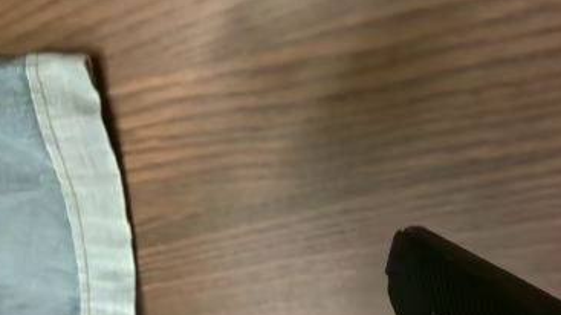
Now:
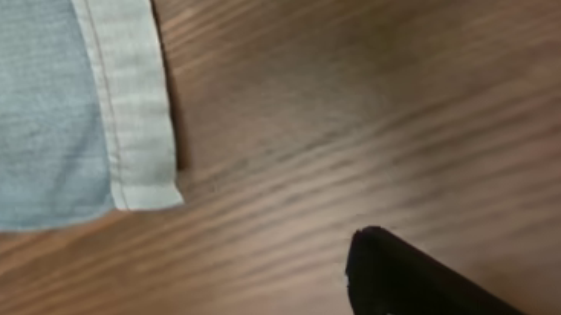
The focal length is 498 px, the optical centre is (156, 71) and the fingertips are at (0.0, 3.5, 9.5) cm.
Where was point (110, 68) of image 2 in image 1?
[93, 277]
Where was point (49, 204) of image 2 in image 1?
out of view
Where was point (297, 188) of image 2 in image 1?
out of view
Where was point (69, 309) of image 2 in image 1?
out of view
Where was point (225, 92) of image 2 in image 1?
[185, 313]
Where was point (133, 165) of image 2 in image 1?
out of view
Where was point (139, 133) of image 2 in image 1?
out of view
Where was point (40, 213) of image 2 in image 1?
out of view
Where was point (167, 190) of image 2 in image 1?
out of view
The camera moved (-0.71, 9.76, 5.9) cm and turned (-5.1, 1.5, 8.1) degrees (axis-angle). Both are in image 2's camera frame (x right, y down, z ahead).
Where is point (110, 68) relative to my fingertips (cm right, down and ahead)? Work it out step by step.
In image 1: (93, 277)
Lens distortion: small
Corrected for the turn = (93, 277) rotated by (5.1, -1.5, -8.1) degrees = (108, 235)
Parallax in y = 235 - 68 = 167 px
Pixels from centre = 235 - 71 = 164 px
Depth = (focal length * move down - pixels from centre * move ahead) / parallax = (498 * 9.76 - 164 * 5.9) / 167 = (4860.48 - 967.6) / 167 = 3892.88 / 167 = 23.3 cm
Right of the camera = (x - centre x) * depth / focal length = (110 - 156) * 23.3 / 498 = -2.2 cm
Down from the camera = (y - centre y) * depth / focal length = (68 - 71) * 23.3 / 498 = -0.1 cm
Offset = (right, down, depth) - fingertips = (-2.2, -0.1, 23.3) - (0.0, 3.5, 9.5) = (-2.2, -3.6, 13.8) cm
Would the fingertips close on that exact spot? no
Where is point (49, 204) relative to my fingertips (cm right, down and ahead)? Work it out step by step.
In image 1: out of view, so can't triangulate
Depth by eye ~ 26.1 cm
Right of the camera = (x - centre x) * depth / focal length = (49 - 156) * 26.1 / 498 = -5.6 cm
Down from the camera = (y - centre y) * depth / focal length = (204 - 71) * 26.1 / 498 = 7.0 cm
Offset = (right, down, depth) - fingertips = (-5.6, 7.0, 26.1) - (0.0, 3.5, 9.5) = (-5.6, 3.5, 16.6) cm
Would the fingertips close on that exact spot? no
